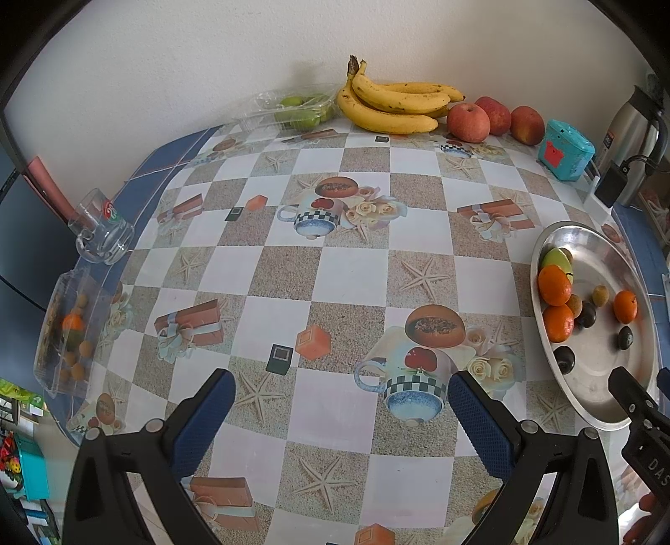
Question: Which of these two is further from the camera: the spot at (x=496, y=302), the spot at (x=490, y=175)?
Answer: The spot at (x=490, y=175).

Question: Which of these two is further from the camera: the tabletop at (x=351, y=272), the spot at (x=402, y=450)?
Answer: The tabletop at (x=351, y=272).

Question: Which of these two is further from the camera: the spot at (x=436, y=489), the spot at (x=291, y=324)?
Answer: The spot at (x=291, y=324).

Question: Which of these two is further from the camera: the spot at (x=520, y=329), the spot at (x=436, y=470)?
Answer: The spot at (x=520, y=329).

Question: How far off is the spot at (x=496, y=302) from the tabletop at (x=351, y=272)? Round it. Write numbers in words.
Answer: Fourteen centimetres.

